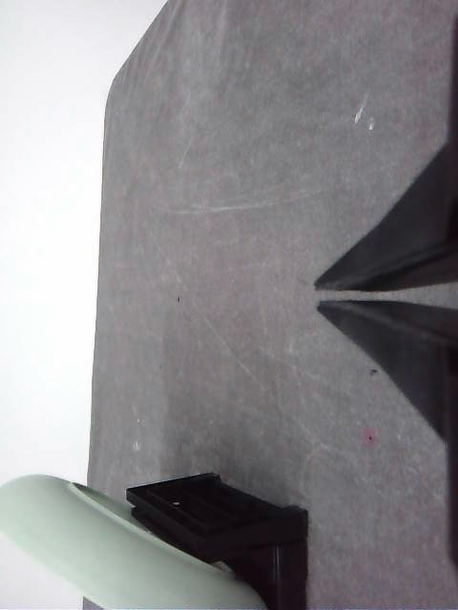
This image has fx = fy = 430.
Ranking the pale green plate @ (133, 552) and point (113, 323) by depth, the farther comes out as point (113, 323).
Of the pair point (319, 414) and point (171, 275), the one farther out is point (171, 275).
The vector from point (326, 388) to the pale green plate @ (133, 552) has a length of 5.6 inches.
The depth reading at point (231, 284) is 14.7 inches.
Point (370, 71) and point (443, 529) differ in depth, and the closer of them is point (443, 529).
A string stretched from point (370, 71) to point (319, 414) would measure 8.5 inches.
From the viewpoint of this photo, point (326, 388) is 10.8 inches away.
